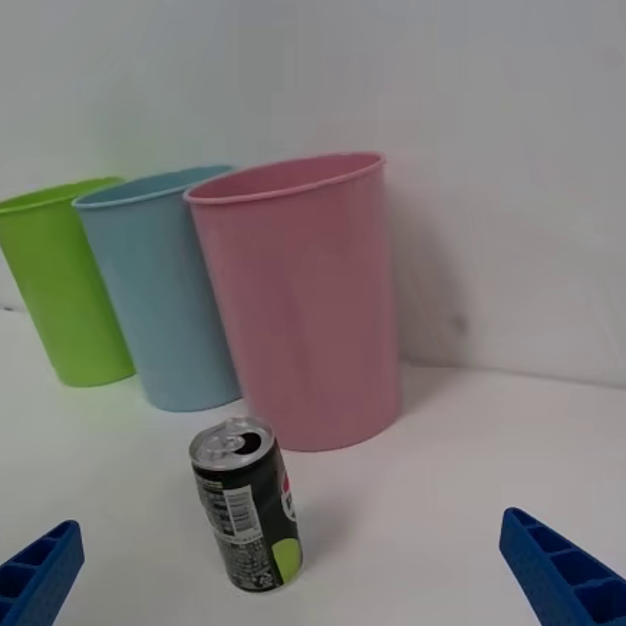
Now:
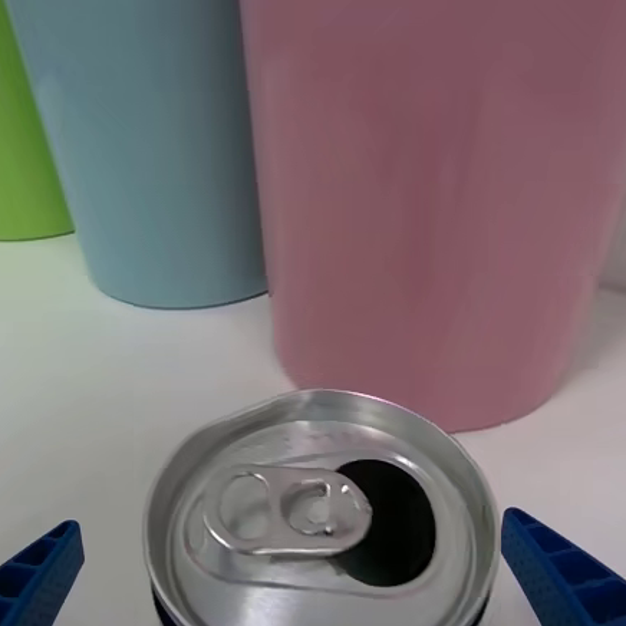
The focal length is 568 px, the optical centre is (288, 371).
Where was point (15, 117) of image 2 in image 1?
[95, 315]
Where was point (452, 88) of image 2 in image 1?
[287, 305]
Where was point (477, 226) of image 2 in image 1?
[313, 352]
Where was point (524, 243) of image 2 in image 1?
[336, 356]
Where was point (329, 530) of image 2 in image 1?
[234, 446]
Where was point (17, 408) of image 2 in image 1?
[119, 468]
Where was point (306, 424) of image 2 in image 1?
[230, 425]
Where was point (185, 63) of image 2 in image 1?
[187, 291]
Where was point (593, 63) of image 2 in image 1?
[337, 290]
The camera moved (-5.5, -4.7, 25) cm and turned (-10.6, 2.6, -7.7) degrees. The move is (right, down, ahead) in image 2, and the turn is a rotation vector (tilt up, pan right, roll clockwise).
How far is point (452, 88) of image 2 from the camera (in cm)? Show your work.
Match in image 1: (287, 305)
Lens distortion: small
Without the rotation = (287, 305) rotated by (10.6, -2.6, 7.7) degrees = (277, 194)
Shift in x = 277 - 452 = -175 px
Pixels from centre = 277 - 288 = -11 px
Depth = (focal length * move right - pixels from centre * move ahead) / shift = (568 * (-5.5) - (-11) * 25) / (-175) = (-3124 - (-275)) / (-175) = -2849 / (-175) = 16.3 cm
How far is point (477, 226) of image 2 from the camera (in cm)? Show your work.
Match in image 1: (313, 352)
Lens distortion: small
Without the rotation = (313, 352) rotated by (10.6, -2.6, 7.7) degrees = (297, 247)
Shift in x = 297 - 477 = -180 px
Pixels from centre = 297 - 288 = 9 px
Depth = (focal length * move right - pixels from centre * move ahead) / shift = (568 * (-5.5) - 9 * 25) / (-180) = (-3124 - 225) / (-180) = -3349 / (-180) = 18.6 cm
